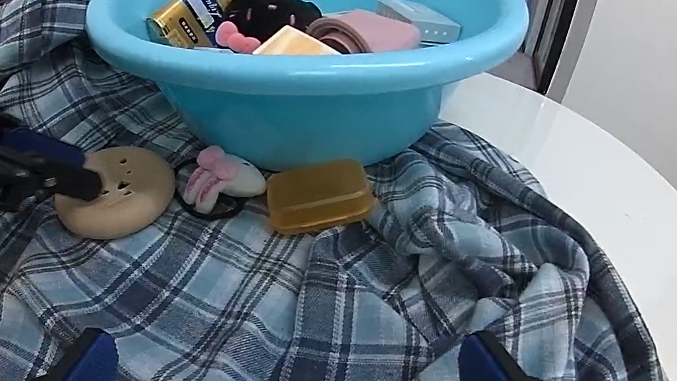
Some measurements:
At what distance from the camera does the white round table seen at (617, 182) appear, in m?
Approximately 0.303 m.
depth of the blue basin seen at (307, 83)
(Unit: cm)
Approximately 15.5 cm.
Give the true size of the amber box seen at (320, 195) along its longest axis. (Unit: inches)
Approximately 2.4 in.
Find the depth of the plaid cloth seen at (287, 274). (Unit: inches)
Approximately 8.5 in.
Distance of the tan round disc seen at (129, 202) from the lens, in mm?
Approximately 229 mm.
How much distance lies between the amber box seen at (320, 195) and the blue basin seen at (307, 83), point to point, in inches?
Approximately 3.3 in.
